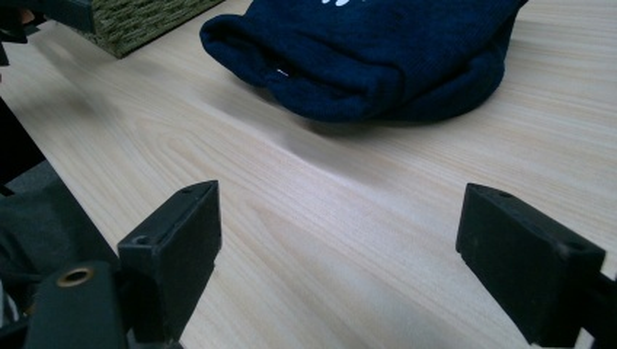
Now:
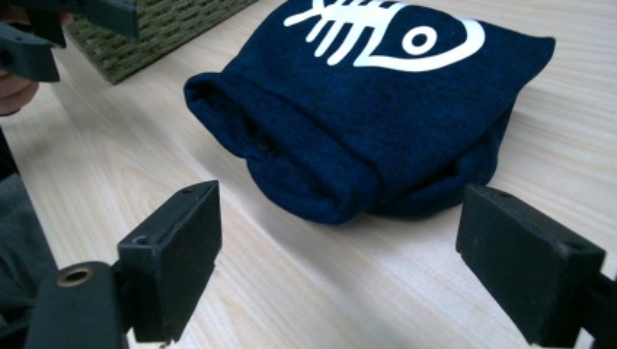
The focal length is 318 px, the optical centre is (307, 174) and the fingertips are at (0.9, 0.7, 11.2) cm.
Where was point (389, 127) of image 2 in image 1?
[403, 38]
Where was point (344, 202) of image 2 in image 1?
[371, 89]
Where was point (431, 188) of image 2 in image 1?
[448, 84]
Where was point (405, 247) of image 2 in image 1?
[426, 148]
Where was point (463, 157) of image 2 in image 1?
[475, 58]
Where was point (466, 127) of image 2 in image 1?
[475, 27]
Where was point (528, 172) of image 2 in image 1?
[532, 81]
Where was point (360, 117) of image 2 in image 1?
[375, 31]
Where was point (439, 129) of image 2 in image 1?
[451, 33]
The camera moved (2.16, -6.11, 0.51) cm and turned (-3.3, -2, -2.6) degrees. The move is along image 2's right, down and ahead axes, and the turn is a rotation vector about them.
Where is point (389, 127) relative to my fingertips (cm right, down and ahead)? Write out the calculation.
In image 1: (403, 38)
Lens distortion: small
Without the rotation = (403, 38) rotated by (3.3, 2, 2.6) degrees = (425, 19)
Parallax in y = 19 - 127 = -108 px
Pixels from centre = 19 - 174 = -155 px
Depth = (focal length * move down - pixels from centre * move ahead) / parallax = (318 * (-6.11) - (-155) * 0.51) / (-108) = (-1942.98 - (-79.05)) / (-108) = -1863.93 / (-108) = 17.3 cm
Right of the camera = (x - centre x) * depth / focal length = (389 - 307) * 17.3 / 318 = 4.5 cm
Down from the camera = (y - centre y) * depth / focal length = (127 - 174) * 17.3 / 318 = -2.6 cm
Offset = (right, down, depth) - fingertips = (4.5, -2.6, 17.3) - (0.9, 0.7, 11.2) = (3.6, -3.3, 6.1) cm
If I closed now, would that point be between the fingertips? no
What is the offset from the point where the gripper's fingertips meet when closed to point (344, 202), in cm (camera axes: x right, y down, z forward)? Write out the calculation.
In image 1: (371, 89)
Lens distortion: small
Without the rotation = (371, 89) rotated by (3.3, 2, 2.6) degrees = (388, 72)
Parallax in y = 72 - 202 = -130 px
Pixels from centre = 72 - 174 = -102 px
Depth = (focal length * move down - pixels from centre * move ahead) / parallax = (318 * (-6.11) - (-102) * 0.51) / (-130) = (-1942.98 - (-52.02)) / (-130) = -1890.96 / (-130) = 14.5 cm
Right of the camera = (x - centre x) * depth / focal length = (344 - 307) * 14.5 / 318 = 1.7 cm
Down from the camera = (y - centre y) * depth / focal length = (202 - 174) * 14.5 / 318 = 1.3 cm
Offset = (right, down, depth) - fingertips = (1.7, 1.3, 14.5) - (0.9, 0.7, 11.2) = (0.8, 0.6, 3.3) cm
If I closed now, would that point be between the fingertips? no
